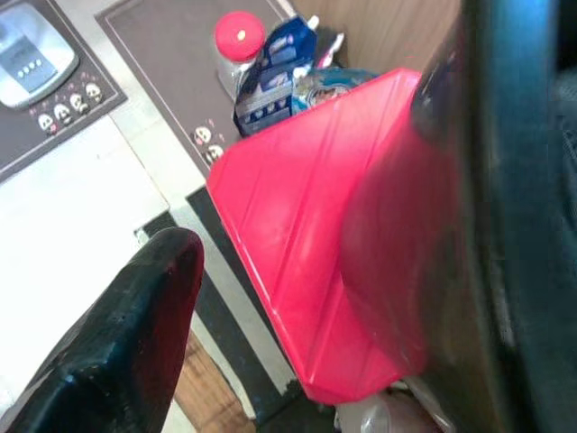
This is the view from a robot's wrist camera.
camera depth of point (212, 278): 29.6 inches
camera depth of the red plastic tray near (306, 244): 13.4 inches
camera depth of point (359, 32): 30.8 inches
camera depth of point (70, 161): 32.8 inches
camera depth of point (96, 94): 33.9 inches
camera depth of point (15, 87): 33.3 inches
